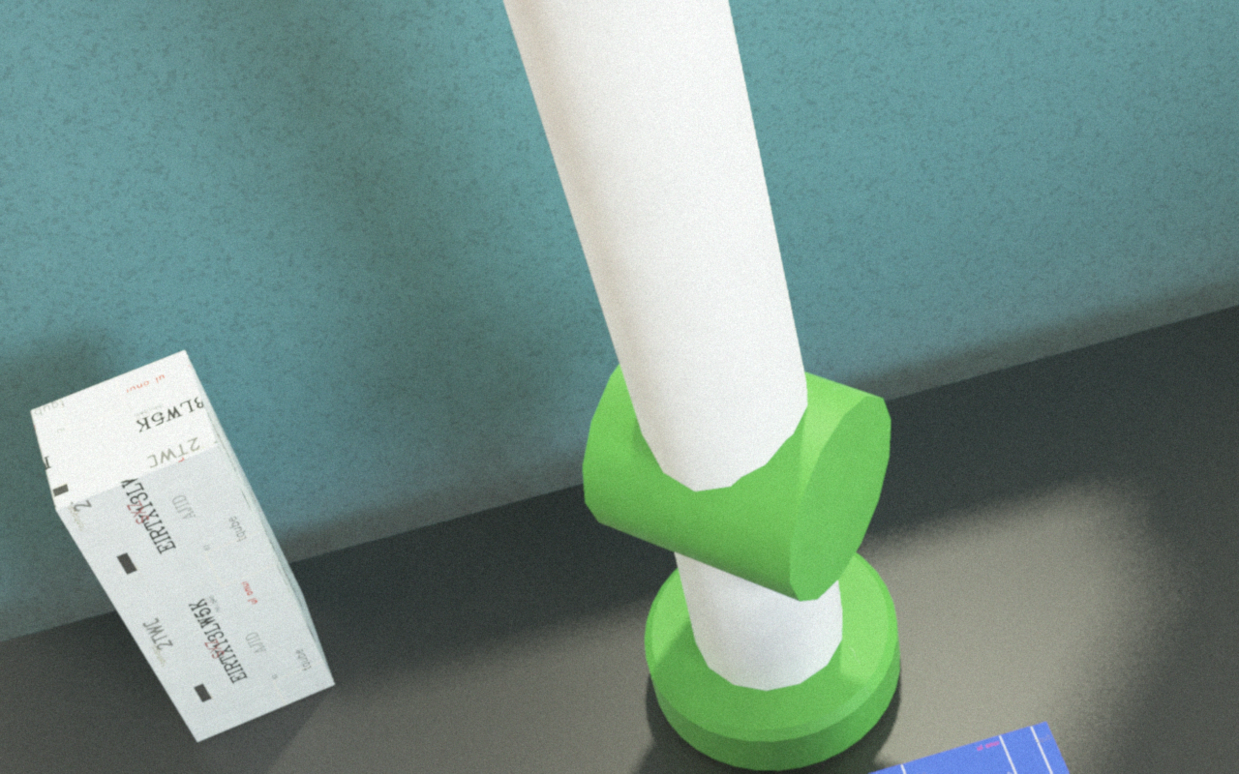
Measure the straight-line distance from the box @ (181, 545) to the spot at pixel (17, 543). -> about 22.9 cm
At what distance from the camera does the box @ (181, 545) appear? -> about 94.2 cm
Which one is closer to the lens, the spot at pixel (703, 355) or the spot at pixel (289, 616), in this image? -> the spot at pixel (703, 355)
